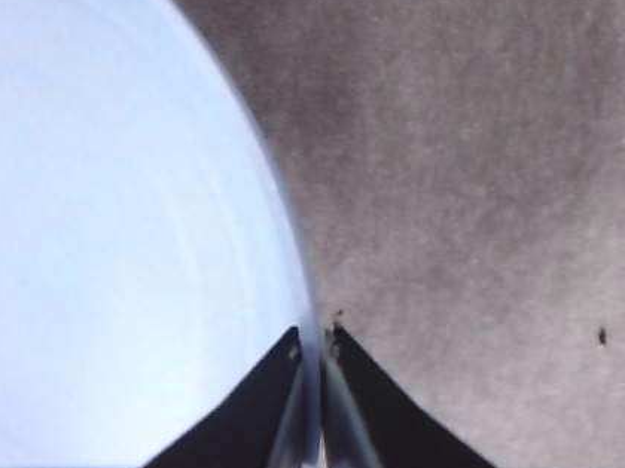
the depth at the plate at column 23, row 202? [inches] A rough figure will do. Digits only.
7

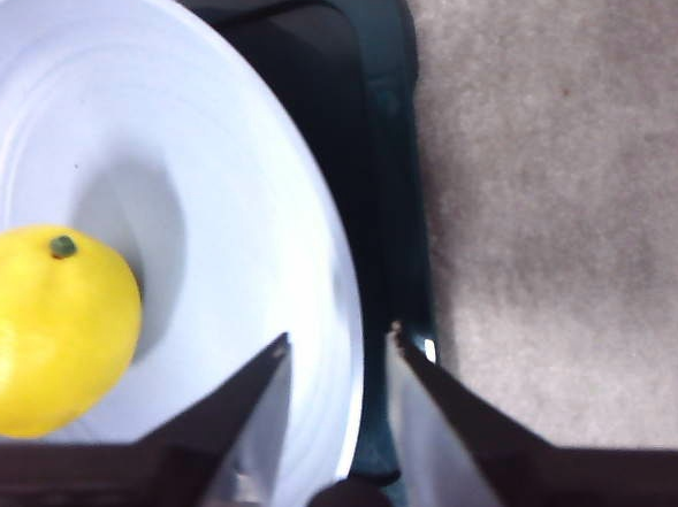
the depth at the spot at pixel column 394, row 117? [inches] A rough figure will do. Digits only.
5

